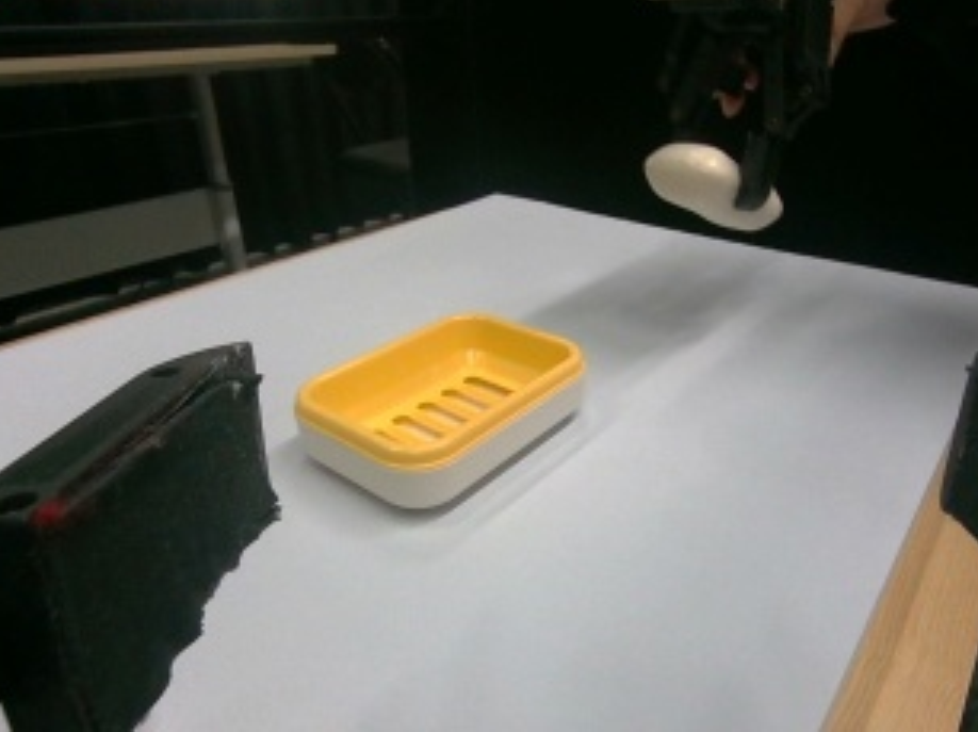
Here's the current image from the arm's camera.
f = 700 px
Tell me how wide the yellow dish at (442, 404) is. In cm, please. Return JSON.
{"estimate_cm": 13.6}

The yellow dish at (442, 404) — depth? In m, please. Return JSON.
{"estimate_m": 0.364}

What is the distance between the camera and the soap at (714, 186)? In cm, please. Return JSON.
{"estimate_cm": 37.2}

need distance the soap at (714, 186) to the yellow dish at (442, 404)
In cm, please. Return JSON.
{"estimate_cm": 18.5}

